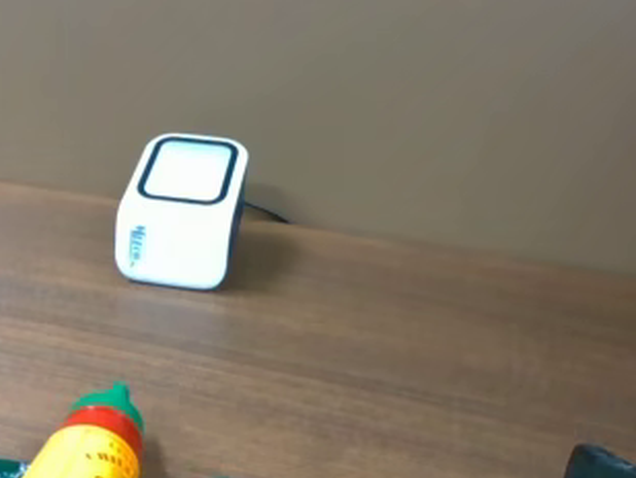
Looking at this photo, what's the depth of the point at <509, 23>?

Roughly 554 millimeters from the viewpoint.

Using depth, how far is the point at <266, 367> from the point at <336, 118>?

About 259 millimeters, straight-line.

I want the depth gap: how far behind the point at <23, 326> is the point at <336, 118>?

Roughly 160 millimeters farther from the camera.

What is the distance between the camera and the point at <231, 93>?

The depth is 606 millimeters.

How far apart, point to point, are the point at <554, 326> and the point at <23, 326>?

Around 392 millimeters.

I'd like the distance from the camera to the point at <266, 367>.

Looks like 438 millimeters.

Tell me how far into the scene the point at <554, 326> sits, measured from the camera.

Somewhere near 531 millimeters.

